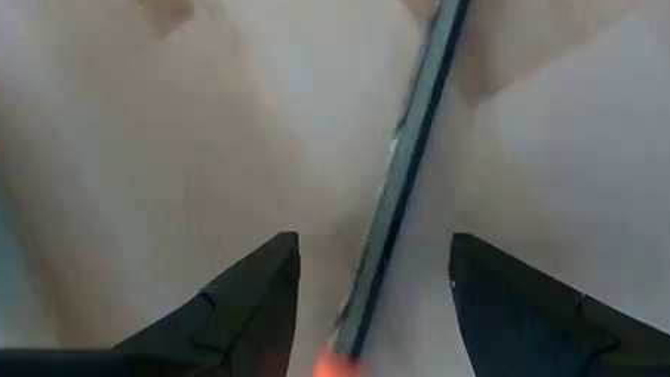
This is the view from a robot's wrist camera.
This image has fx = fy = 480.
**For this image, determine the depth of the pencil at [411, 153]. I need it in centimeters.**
11.0 cm

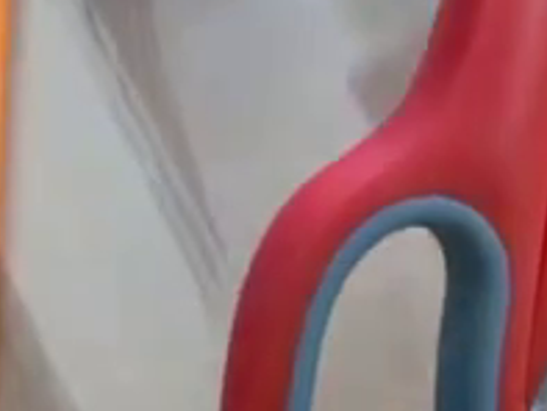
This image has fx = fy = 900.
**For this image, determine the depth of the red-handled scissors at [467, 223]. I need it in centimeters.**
8.6 cm

